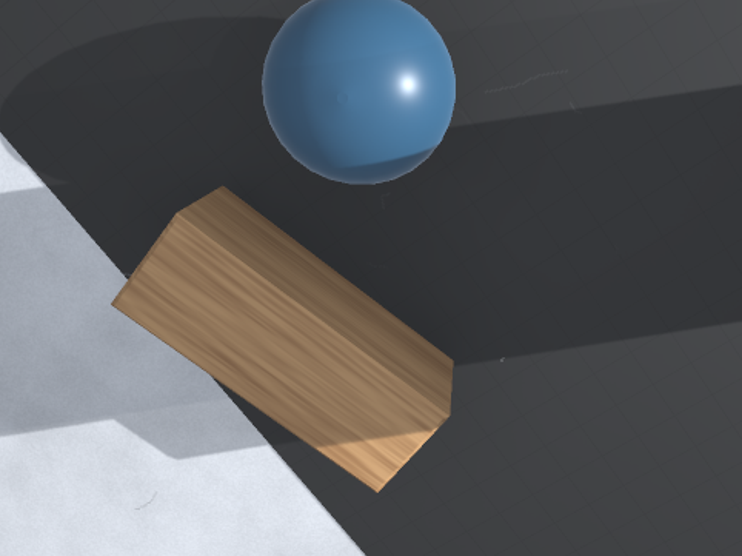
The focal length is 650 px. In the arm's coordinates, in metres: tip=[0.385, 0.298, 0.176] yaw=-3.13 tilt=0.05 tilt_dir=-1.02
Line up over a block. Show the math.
Block: pixel (290, 336)
Going straight down, the gripper lands at: (430, 219)
Gap right in the picture ≈ -0.032 m
Gap up in the picture ≈ -0.020 m
Picture right, in the arm's axes = (cos(yaw), sin(yaw)) = (cos(-3.13), sin(-3.13)) = (-1.000, -0.012)
Picture up, in the arm's axes = (-sin(yaw), cos(yaw)) = (0.012, -1.000)
Move = gap right × picture right + gap up × picture up = -0.032 × (-1.000, -0.012) + (-0.020) × (0.012, -1.000) = (0.032, 0.020) m
Goal = tip + move = (0.385, 0.298) + (0.032, 0.020) = (0.417, 0.318) m
Length of the move = √(0.032² + 0.020²) = 0.038 m
Already lined up (within 0.02 m)? 0.038 ≥ 0.02, so no
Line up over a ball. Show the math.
Ball: pixel (359, 87)
Going straight down, the gripper lands at: (430, 219)
Gap right in the picture ≈ -0.011 m
Gap up in the picture ≈ 0.038 m
Picture right, in the arm's axes = (cos(yaw), sin(yaw)) = (cos(-3.13), sin(-3.13)) = (-1.000, -0.012)
Picture up, in the arm's axes = (-sin(yaw), cos(yaw)) = (0.012, -1.000)
Move = gap right × picture right + gap up × picture up = -0.011 × (-1.000, -0.012) + 0.038 × (0.012, -1.000) = (0.011, -0.038) m
Goal = tip + move = (0.385, 0.298) + (0.011, -0.038) = (0.396, 0.260) m
Length of the move = √(0.011² + (-0.038)²) = 0.040 m
Already lined up (within 0.02 m)? 0.040 ≥ 0.02, so no
